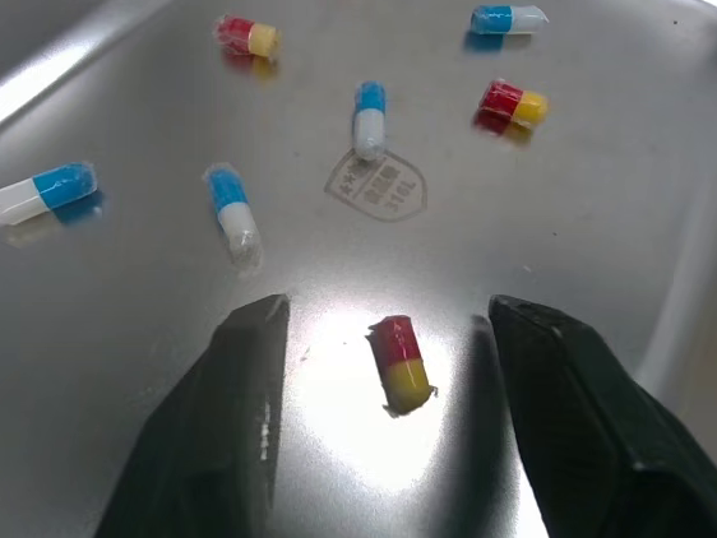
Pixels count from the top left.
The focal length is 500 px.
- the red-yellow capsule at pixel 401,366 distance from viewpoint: 9.8 cm
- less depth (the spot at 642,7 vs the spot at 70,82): the spot at 70,82
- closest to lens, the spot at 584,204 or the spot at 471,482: the spot at 471,482
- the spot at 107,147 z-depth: 12.1 cm
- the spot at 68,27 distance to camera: 13.7 cm
